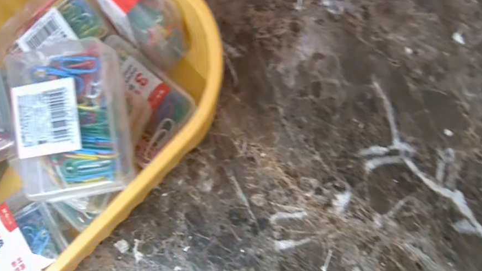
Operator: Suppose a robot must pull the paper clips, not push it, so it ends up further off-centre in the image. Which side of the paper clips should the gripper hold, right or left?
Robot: left
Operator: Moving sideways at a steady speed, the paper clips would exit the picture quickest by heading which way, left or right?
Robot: left
